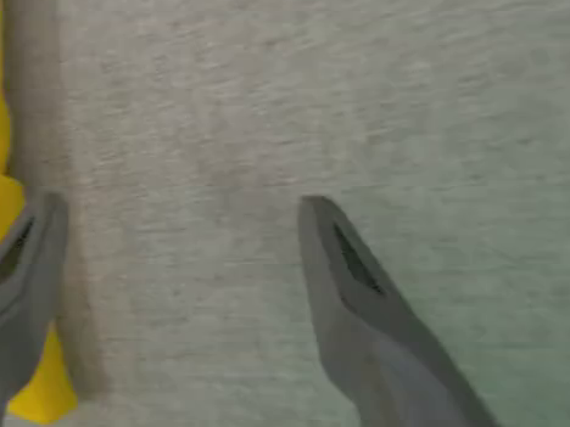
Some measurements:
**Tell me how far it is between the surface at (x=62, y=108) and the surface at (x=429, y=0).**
approx. 89 millimeters

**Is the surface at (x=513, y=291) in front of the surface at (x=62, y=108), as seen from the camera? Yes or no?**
yes

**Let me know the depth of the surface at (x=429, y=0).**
approx. 107 millimeters

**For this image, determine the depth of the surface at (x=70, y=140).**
approx. 141 millimeters

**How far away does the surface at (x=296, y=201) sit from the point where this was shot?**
approx. 119 millimeters

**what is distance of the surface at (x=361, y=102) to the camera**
approx. 113 millimeters

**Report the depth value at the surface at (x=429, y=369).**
approx. 75 millimeters

